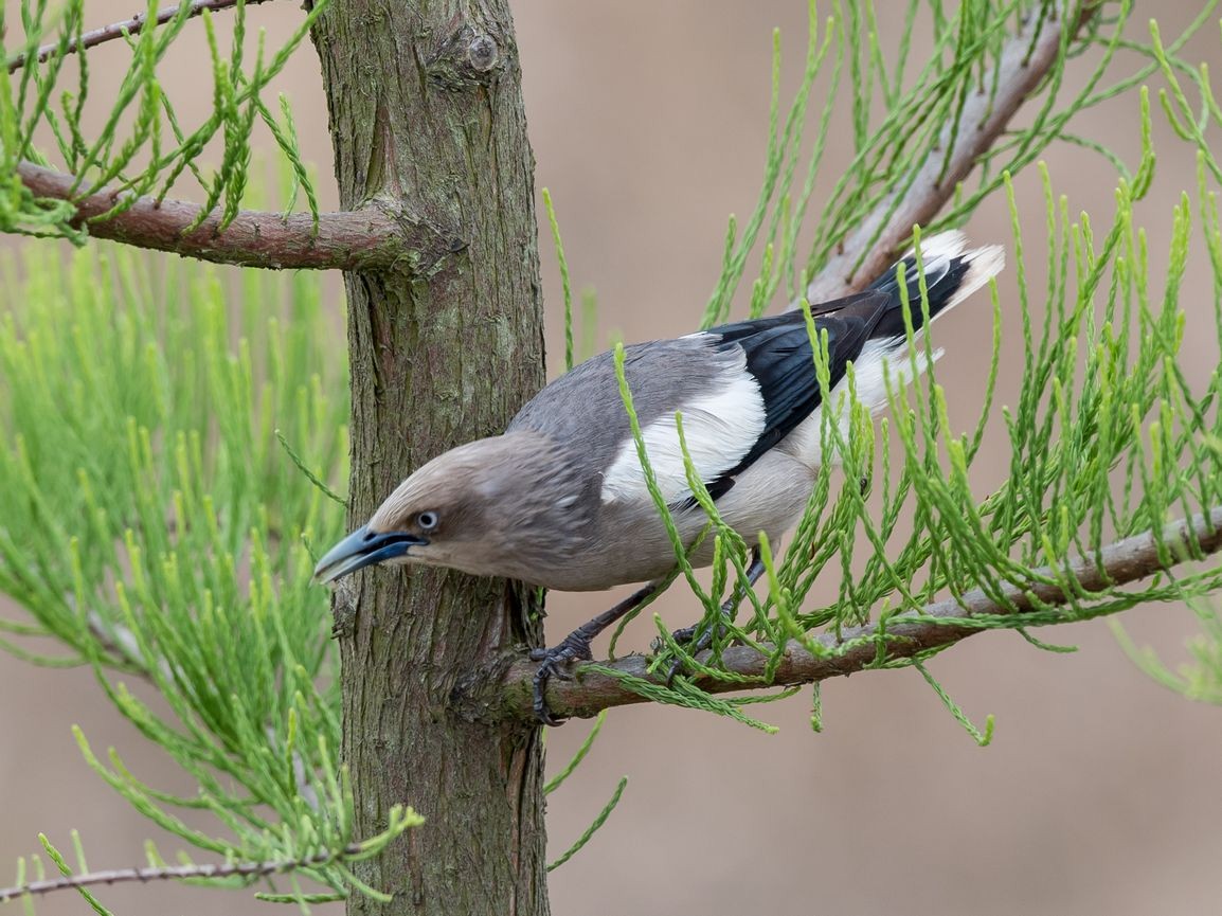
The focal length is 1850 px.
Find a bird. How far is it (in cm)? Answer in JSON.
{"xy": [597, 476], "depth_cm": 50.8}
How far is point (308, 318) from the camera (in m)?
0.631
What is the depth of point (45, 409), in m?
0.595
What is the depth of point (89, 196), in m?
0.373
